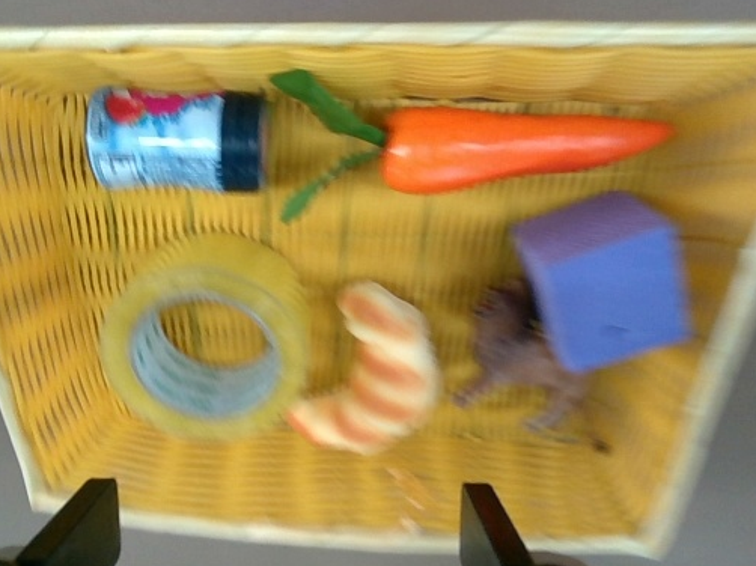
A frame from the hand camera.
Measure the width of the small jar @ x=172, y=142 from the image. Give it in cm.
About 4 centimetres, judging by the image.
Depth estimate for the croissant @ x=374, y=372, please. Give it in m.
That's 0.34 metres.
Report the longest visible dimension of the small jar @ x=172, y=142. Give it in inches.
Maybe 3 inches.
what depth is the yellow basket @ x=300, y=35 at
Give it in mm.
Somewhere near 224 millimetres.
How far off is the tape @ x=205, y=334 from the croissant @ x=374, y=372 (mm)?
That's roughly 110 millimetres.
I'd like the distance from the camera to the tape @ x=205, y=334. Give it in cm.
The camera is 37 centimetres from the tape @ x=205, y=334.
